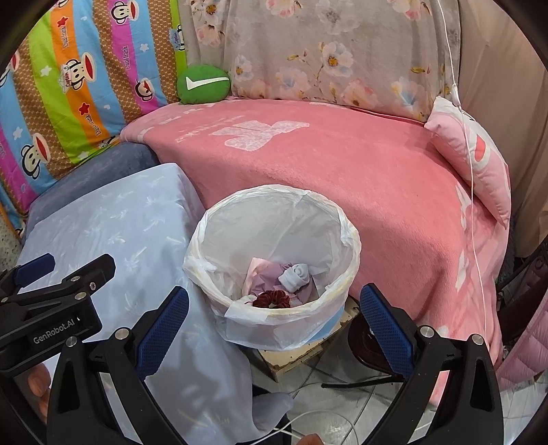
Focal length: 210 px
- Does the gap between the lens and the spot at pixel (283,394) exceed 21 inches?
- No
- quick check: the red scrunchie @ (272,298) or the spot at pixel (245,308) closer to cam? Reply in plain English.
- The spot at pixel (245,308), by the look of it.
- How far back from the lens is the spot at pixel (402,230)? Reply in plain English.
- Roughly 11.5 inches.
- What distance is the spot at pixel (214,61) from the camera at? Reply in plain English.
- Somewhere near 39.9 inches.
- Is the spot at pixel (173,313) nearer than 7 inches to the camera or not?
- Yes
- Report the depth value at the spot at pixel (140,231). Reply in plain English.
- Close to 13.4 inches.
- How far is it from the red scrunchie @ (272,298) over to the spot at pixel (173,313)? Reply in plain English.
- Straight line: 12.7 inches.
